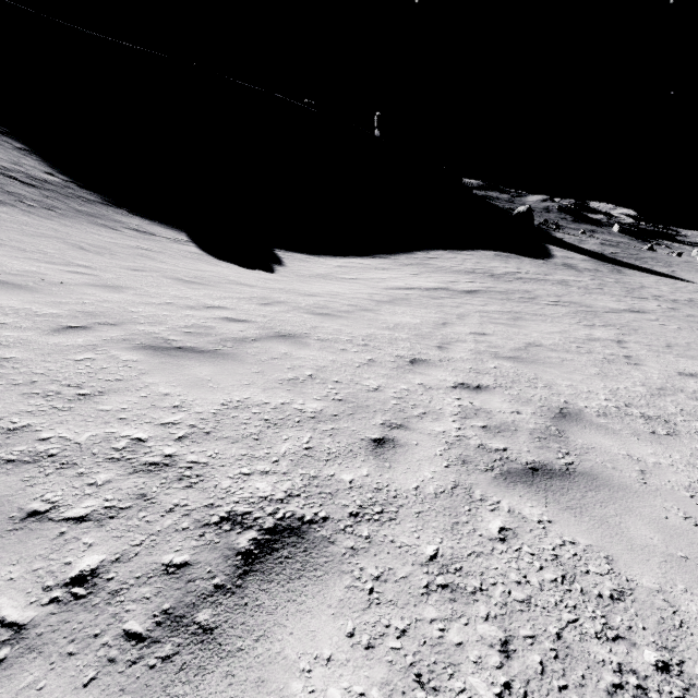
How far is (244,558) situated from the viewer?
1.81m

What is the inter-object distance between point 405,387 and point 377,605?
2933 mm

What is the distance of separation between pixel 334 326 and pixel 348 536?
17.5 feet

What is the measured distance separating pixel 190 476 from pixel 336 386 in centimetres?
209

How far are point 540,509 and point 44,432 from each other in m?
3.58

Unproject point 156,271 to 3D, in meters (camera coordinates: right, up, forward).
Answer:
(-5.52, 2.23, 10.00)

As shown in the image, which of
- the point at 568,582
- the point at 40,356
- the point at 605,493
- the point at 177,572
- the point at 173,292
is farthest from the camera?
the point at 173,292

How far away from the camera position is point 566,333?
1009cm

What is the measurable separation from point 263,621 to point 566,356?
7834 millimetres

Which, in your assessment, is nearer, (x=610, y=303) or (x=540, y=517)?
(x=540, y=517)

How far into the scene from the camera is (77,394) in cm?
295

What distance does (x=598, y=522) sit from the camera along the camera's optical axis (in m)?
2.55

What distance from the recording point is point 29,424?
2457mm

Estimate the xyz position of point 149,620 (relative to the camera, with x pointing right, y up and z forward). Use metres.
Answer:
(-0.84, -1.14, 1.47)

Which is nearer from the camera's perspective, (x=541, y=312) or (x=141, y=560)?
(x=141, y=560)

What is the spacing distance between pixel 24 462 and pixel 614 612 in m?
3.49

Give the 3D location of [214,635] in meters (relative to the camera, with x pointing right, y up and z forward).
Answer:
(-0.57, -1.20, 1.47)

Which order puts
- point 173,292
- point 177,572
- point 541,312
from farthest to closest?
point 541,312 > point 173,292 > point 177,572

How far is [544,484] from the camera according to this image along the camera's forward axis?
114 inches

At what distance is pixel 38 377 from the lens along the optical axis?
3092 mm

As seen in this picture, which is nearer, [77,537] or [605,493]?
[77,537]

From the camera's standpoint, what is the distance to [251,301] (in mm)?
8234

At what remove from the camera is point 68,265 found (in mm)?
8055
